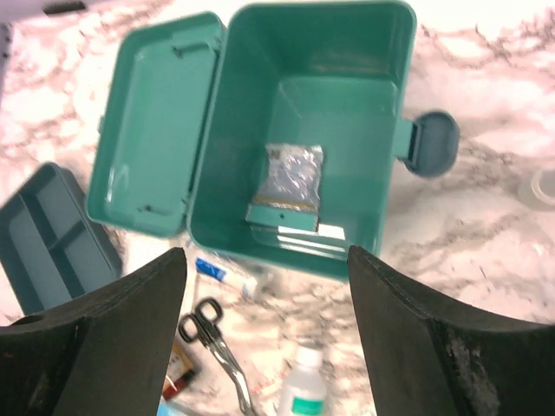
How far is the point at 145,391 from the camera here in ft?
0.339

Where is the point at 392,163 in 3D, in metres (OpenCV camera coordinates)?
(0.081, -0.034, 0.246)

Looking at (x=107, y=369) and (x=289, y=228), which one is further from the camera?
(x=289, y=228)

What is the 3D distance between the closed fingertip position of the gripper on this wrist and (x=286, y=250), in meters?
0.234

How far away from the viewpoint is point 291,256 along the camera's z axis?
1.051 ft

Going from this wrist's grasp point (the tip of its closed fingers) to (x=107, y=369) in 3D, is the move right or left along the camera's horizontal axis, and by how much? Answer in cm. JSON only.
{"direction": "left", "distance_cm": 3.6}

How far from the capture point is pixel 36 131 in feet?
1.729

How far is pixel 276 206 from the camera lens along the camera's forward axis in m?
0.386

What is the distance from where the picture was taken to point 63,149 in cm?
50.6

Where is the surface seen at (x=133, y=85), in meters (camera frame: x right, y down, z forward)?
(-0.171, -0.145, 0.394)

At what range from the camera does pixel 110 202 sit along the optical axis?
383 mm

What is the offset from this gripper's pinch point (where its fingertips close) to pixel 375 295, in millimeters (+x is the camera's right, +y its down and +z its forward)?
(36, 7, -43)

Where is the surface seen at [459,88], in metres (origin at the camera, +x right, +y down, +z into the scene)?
(0.187, -0.126, 0.352)

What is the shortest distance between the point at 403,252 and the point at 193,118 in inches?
9.97

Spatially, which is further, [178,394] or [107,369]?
[178,394]

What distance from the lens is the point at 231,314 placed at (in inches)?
15.71

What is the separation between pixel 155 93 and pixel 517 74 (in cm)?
37.8

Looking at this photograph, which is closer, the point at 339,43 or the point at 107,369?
the point at 107,369

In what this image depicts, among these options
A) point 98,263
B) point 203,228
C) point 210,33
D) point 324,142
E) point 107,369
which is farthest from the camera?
point 98,263

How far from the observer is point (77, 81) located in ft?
1.683

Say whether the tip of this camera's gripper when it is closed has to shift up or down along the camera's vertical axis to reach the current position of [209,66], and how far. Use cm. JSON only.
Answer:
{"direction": "up", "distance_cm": 14.8}

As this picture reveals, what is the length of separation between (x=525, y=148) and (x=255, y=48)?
281mm

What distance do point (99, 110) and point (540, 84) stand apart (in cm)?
54.6

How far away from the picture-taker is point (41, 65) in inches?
21.29

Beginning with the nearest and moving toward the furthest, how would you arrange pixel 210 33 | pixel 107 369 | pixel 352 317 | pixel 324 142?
pixel 107 369, pixel 210 33, pixel 352 317, pixel 324 142

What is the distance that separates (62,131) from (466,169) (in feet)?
1.808

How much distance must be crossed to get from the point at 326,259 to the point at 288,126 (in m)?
0.162
